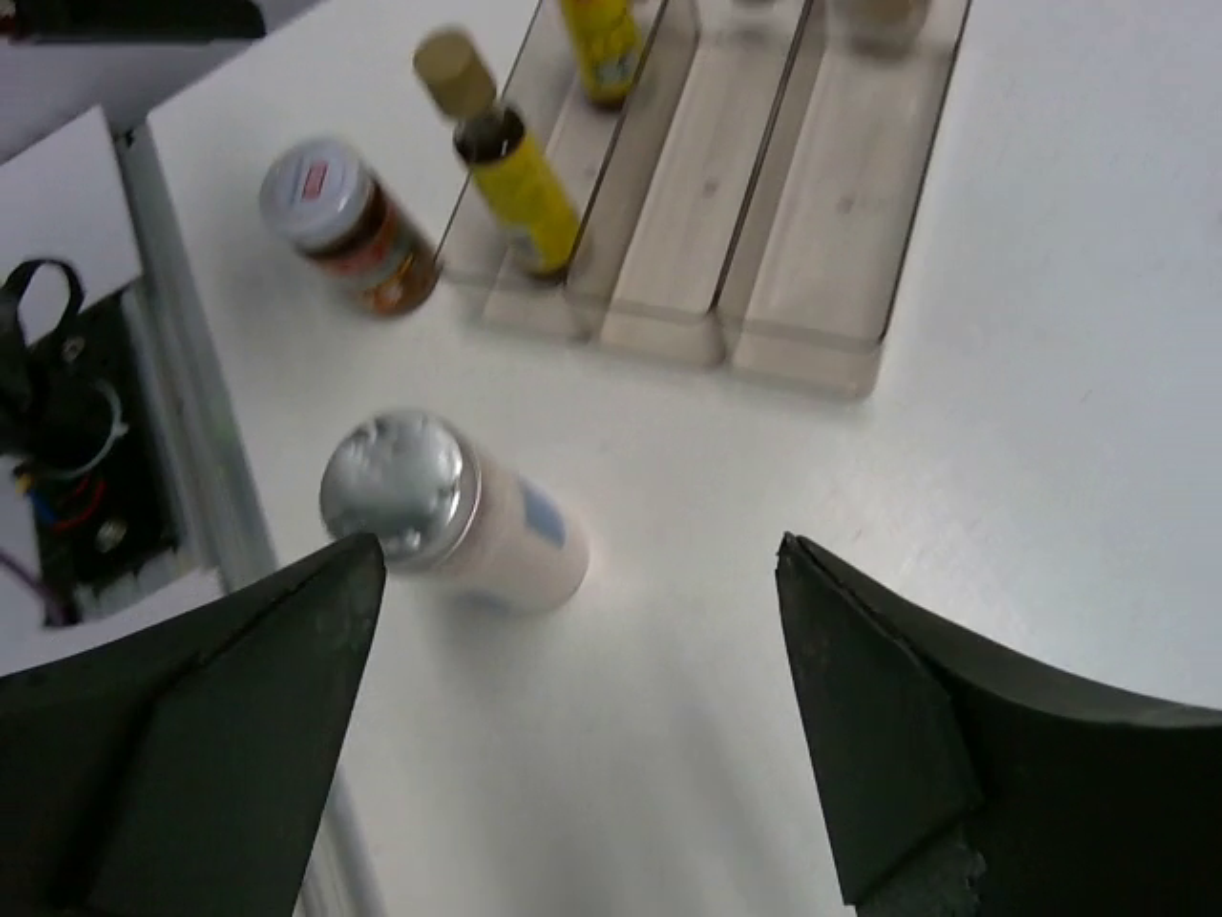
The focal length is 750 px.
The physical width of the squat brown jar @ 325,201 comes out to 0.054 meters.
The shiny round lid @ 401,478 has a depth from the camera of 0.263 meters.
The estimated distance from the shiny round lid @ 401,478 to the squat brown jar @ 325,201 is 0.203 meters.
